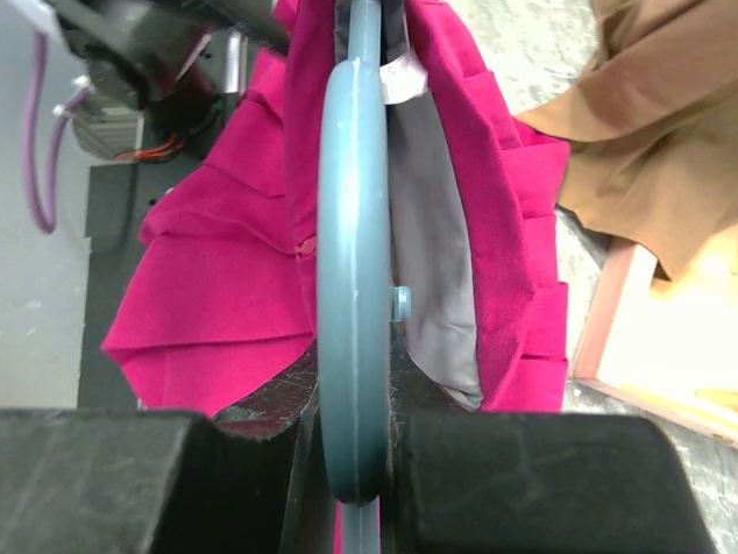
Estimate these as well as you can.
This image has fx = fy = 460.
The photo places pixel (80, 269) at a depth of 38.5 cm.
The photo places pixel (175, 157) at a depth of 40.1 cm.
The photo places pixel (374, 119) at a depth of 7.0 cm.
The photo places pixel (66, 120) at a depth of 41.1 cm.
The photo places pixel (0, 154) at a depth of 40.8 cm.
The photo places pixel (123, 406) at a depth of 36.1 cm.
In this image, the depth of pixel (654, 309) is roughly 36.8 cm.
